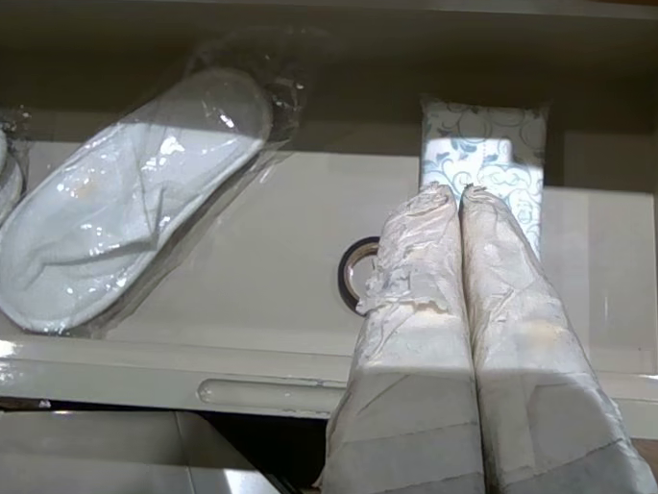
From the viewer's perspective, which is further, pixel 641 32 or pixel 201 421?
pixel 201 421

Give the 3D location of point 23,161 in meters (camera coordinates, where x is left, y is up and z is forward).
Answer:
(0.265, 0.075, 0.581)

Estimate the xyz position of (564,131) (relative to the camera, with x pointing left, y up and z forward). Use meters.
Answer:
(-0.206, 0.101, 0.520)

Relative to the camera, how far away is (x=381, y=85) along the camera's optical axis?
0.557 meters

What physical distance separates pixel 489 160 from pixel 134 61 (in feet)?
1.100

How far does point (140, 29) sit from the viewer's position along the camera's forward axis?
54.0cm

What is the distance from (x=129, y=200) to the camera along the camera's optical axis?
1.696 ft

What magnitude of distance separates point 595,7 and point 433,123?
187 mm

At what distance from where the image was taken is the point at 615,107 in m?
0.516

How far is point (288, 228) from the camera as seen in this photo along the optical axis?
0.540m

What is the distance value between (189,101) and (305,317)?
0.208m

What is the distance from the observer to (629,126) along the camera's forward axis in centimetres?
51.1

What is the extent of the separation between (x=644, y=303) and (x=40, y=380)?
43.5cm

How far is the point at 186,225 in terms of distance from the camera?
546 mm

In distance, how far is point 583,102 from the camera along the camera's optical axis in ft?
1.712

